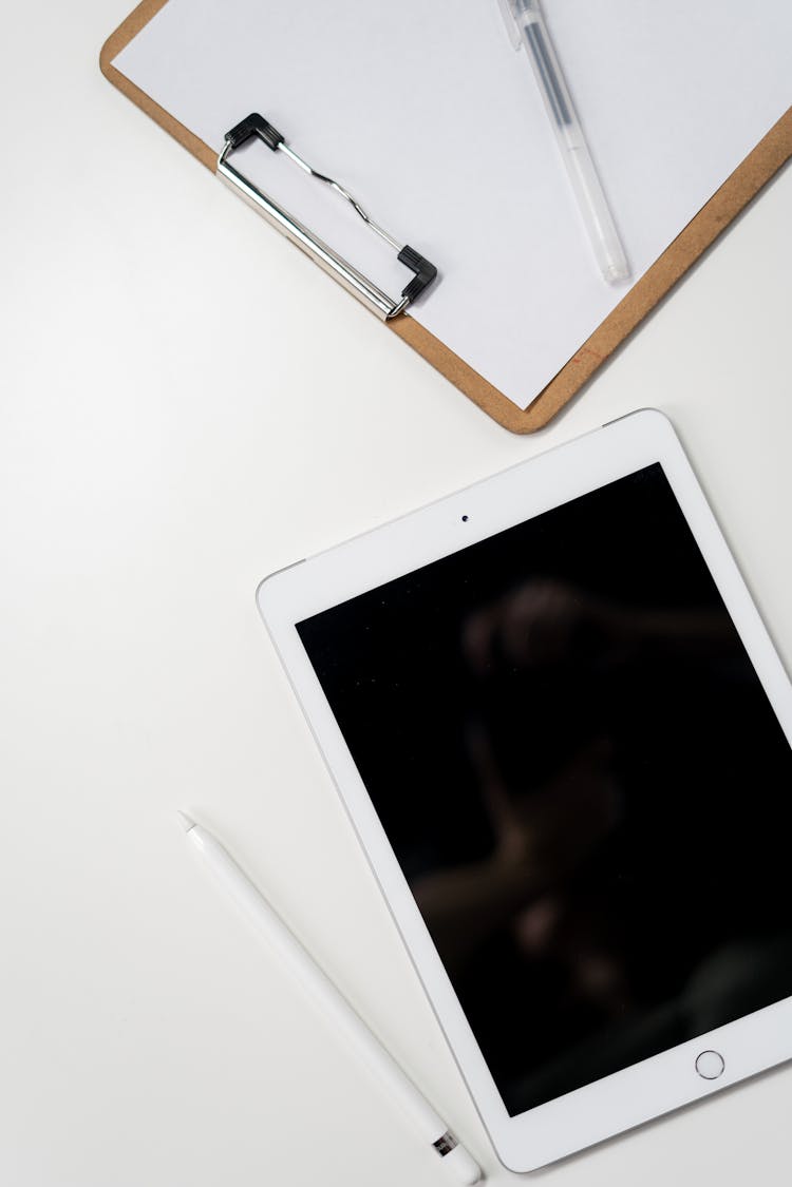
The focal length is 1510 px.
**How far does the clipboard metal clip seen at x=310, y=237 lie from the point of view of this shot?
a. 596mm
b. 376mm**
a. 596mm

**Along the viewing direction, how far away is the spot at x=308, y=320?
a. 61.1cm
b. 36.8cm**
a. 61.1cm

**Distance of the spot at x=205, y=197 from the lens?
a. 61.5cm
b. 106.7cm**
a. 61.5cm

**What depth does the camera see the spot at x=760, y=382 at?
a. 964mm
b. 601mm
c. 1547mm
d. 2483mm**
b. 601mm

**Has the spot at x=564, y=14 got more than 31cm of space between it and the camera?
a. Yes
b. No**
a. Yes

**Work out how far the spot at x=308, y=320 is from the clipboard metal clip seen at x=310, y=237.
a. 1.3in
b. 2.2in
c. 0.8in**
a. 1.3in

